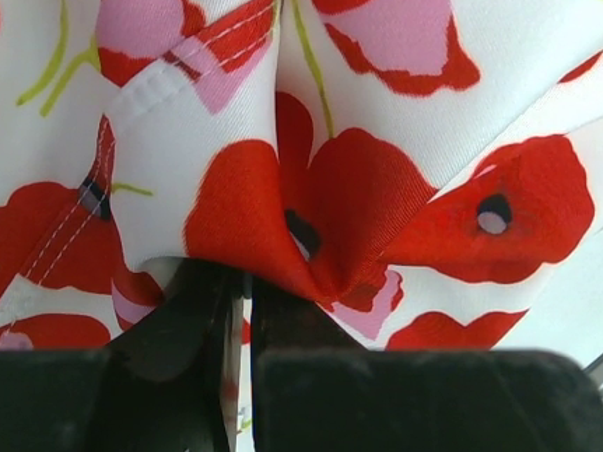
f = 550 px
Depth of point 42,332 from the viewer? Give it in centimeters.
15.0 cm
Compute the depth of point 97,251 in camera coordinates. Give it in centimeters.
14.1 cm
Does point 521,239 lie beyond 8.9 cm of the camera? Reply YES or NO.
YES
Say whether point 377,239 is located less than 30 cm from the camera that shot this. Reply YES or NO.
YES
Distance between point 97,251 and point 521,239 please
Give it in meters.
0.112 m
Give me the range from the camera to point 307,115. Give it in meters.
0.111 m
